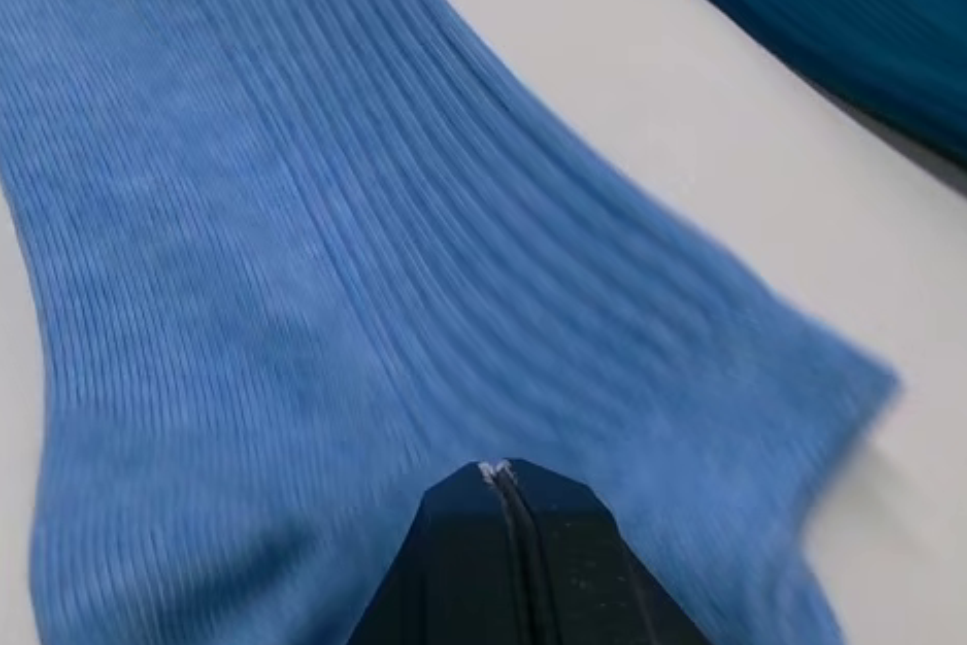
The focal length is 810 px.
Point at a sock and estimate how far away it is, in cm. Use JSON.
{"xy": [332, 268], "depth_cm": 11.8}
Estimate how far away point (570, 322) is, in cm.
11.2
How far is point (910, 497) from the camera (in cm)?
10.6
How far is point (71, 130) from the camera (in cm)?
12.4
